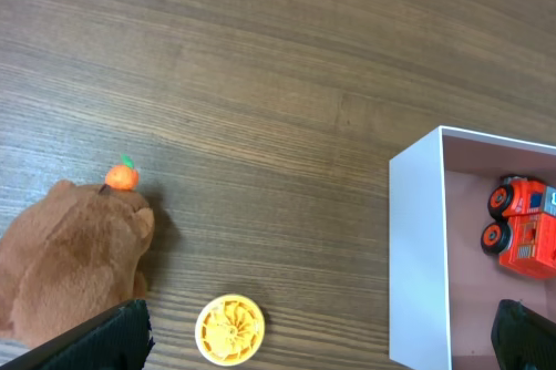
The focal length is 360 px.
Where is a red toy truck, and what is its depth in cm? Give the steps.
Pixel: (533, 234)
Opposite edges: (525, 274), (542, 182)
Apparent size = √((542 - 525)² + (274 - 182)²) = 94 px
True size ≈ 9.2 cm
Depth = focal length × true size / apparent size = 360 × 9.2 / 94 = 35.2 cm
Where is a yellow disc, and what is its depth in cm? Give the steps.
Pixel: (229, 328)
Opposite edges: (229, 295), (229, 366)
Apparent size = 366 - 295 = 71 px
True size ≈ 5.1 cm
Depth = focal length × true size / apparent size = 360 × 5.1 / 71 = 25.9 cm
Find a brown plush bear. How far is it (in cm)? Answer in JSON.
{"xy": [60, 274], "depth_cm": 20.0}
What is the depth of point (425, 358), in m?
0.274
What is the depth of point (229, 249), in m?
0.308
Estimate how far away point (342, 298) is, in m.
0.325
